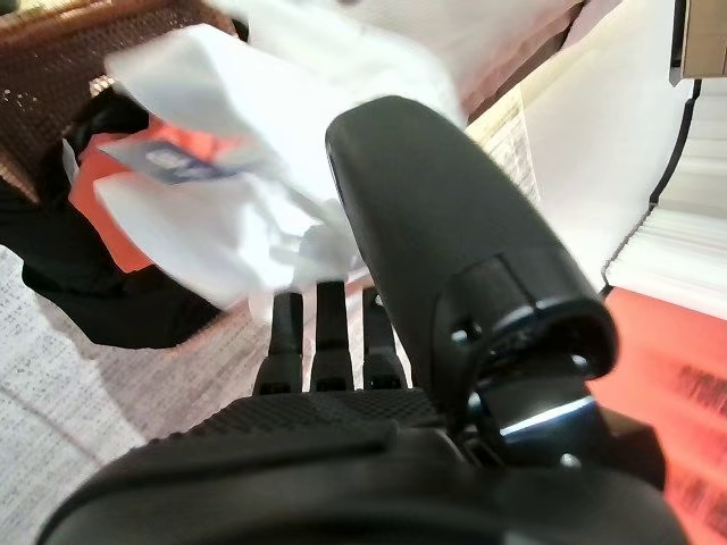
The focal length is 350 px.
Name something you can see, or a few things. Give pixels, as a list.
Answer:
- white garment (237, 216)

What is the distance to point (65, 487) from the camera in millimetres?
720

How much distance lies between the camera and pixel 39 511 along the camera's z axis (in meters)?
0.703

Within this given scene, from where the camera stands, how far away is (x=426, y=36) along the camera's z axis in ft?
1.206

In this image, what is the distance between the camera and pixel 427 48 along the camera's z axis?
14.78 inches
